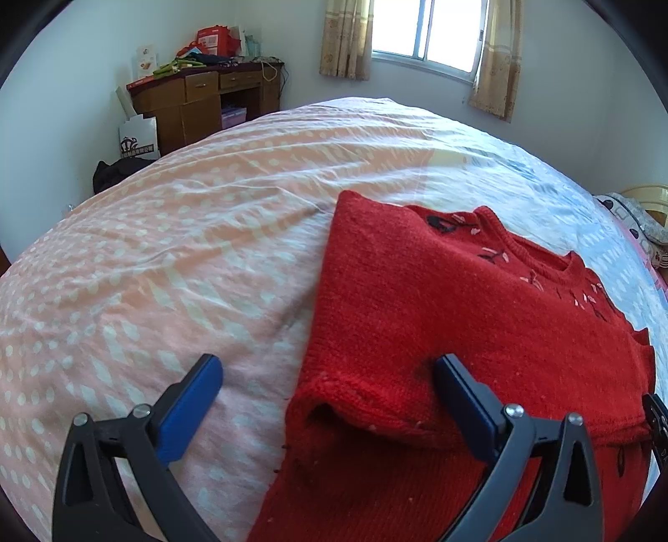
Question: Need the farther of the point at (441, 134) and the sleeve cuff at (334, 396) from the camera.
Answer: The point at (441, 134)

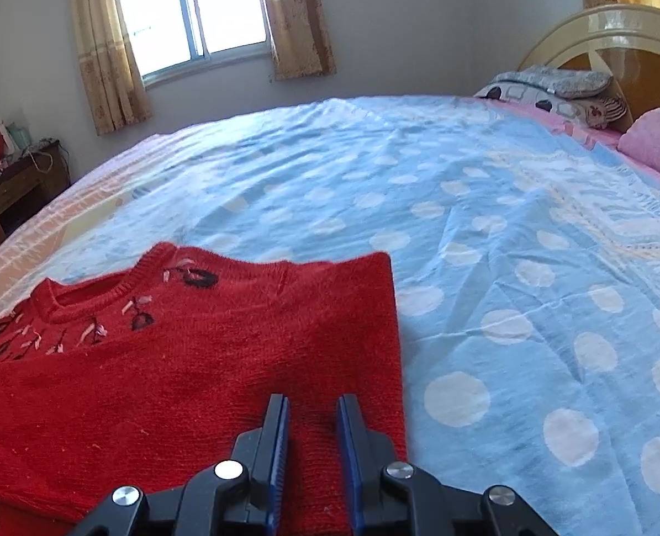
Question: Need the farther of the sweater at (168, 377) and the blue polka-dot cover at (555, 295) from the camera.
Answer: The blue polka-dot cover

